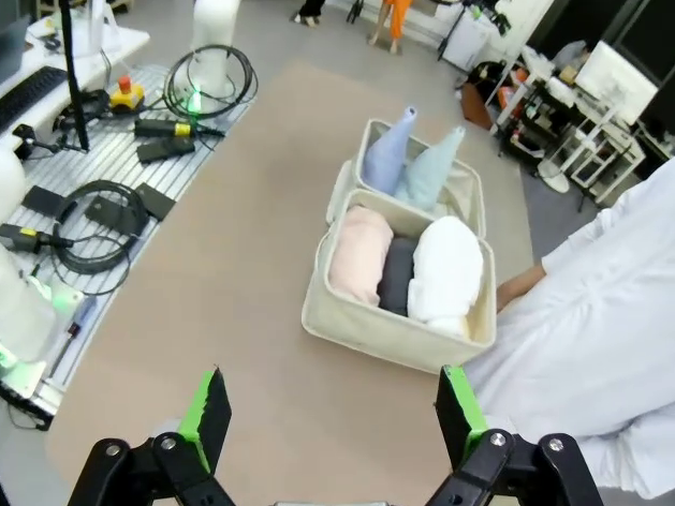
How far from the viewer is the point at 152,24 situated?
260.0cm

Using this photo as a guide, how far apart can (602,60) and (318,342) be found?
311.4 cm

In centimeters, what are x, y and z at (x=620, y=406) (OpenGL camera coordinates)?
(42.2, -22.6, -43.8)

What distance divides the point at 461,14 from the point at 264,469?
427.6cm

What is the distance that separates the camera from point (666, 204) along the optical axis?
0.429 m

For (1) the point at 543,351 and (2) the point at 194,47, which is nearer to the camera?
(1) the point at 543,351

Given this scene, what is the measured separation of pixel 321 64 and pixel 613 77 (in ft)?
7.733

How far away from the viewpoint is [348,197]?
62.2 cm

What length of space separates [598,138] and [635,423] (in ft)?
10.702

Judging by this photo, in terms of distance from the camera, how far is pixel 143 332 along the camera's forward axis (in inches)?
20.78

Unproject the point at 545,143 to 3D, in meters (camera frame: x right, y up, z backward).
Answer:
(1.784, 0.951, -2.933)

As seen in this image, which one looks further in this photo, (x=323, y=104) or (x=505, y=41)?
(x=505, y=41)

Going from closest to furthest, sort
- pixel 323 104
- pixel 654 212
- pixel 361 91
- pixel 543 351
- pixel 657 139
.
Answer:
pixel 654 212
pixel 543 351
pixel 323 104
pixel 361 91
pixel 657 139

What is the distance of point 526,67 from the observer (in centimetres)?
295.9

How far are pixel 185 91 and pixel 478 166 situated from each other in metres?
2.286

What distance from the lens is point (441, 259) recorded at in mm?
596

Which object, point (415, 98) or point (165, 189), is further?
point (415, 98)

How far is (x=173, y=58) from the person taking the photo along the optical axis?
7.762 ft

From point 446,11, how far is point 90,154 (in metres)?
3.992

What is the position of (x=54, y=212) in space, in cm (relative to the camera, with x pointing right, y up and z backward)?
(-63.1, 9.3, -70.6)

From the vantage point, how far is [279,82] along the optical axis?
99.7cm

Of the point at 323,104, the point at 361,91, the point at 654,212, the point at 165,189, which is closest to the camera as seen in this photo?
the point at 654,212

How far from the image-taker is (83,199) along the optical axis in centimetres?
75.8
